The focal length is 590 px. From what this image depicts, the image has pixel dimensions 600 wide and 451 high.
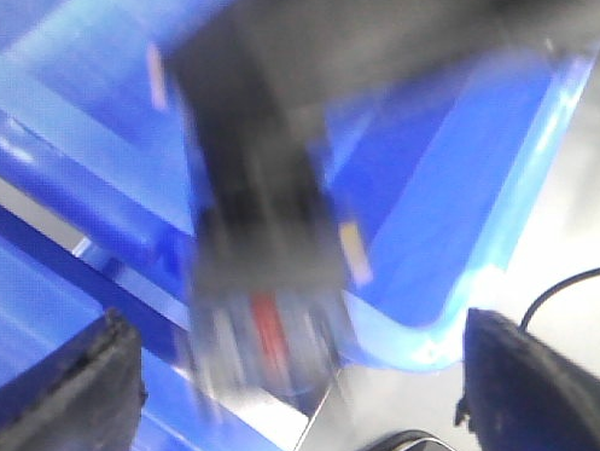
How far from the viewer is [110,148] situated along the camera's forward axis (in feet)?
0.636

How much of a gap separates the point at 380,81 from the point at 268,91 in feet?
0.061

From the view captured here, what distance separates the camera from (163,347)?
31.5 cm

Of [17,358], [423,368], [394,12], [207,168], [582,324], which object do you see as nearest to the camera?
[394,12]

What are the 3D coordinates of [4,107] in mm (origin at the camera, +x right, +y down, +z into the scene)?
(-94, -38, 188)

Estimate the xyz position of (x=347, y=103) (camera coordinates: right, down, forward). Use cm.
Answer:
(0.8, -2.0, 9.7)

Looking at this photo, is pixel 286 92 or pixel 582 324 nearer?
pixel 286 92

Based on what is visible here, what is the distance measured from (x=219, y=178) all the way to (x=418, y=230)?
0.211 meters

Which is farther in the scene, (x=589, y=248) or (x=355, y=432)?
(x=589, y=248)

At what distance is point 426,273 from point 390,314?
0.081 feet

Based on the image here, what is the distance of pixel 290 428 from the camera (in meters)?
0.321

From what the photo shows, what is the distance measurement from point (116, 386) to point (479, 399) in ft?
0.210

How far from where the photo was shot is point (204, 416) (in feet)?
0.577

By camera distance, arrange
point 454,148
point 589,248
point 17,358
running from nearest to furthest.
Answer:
point 17,358, point 454,148, point 589,248

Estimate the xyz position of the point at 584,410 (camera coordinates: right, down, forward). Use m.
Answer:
(0.037, 0.024, 0.078)

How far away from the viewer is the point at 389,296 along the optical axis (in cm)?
27.9

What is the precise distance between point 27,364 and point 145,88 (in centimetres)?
18.2

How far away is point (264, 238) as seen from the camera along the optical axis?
0.109m

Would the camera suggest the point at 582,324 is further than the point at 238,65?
Yes

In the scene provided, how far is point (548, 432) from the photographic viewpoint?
0.086 m

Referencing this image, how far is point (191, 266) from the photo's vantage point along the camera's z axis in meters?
0.114

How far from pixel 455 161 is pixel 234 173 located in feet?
0.800

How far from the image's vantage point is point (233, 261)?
11.0 cm
